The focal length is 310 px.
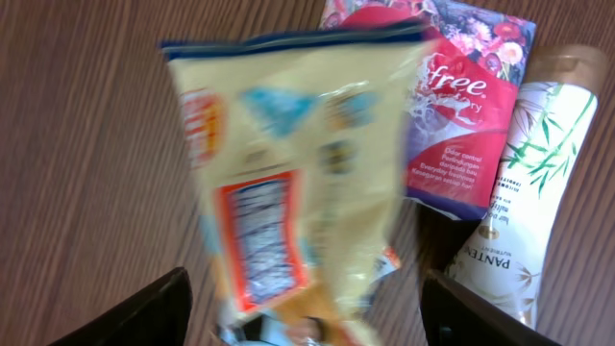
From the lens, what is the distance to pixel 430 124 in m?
0.19

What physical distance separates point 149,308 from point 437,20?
20.4 cm

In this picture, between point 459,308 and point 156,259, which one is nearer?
point 459,308

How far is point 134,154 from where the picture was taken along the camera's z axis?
245mm

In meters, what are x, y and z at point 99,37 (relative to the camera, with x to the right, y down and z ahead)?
(-0.161, -0.105, 0.242)

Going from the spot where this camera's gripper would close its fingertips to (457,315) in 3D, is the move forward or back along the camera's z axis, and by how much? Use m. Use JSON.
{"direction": "back", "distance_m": 0.023}

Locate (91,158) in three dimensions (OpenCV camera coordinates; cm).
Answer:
(-16.9, -1.1, 24.6)

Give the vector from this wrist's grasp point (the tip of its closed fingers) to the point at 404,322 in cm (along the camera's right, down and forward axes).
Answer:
(7.9, 8.5, 15.1)

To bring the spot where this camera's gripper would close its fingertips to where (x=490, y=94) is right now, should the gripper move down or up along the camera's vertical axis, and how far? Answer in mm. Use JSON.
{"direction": "up", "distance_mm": 81}

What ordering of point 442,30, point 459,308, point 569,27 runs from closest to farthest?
point 459,308
point 442,30
point 569,27

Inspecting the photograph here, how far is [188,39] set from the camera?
0.24 metres

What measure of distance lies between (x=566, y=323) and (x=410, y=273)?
129 mm

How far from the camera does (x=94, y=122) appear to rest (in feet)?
0.80

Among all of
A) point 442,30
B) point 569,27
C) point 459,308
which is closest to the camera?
point 459,308

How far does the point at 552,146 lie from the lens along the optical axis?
19.0cm

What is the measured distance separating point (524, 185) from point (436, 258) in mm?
85

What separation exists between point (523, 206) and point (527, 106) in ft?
0.20

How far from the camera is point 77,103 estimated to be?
24.4 cm

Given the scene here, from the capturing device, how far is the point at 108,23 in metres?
0.24

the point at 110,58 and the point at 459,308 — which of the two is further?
the point at 110,58

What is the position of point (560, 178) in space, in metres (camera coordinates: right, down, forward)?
(0.161, 0.004, 0.195)

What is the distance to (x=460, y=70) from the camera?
0.609 feet

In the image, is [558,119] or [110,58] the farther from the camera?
[110,58]

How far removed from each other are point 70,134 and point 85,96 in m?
0.03

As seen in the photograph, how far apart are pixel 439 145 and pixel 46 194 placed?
296 mm

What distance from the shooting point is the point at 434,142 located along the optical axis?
188 mm

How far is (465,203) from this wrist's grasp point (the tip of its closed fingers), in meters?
0.14
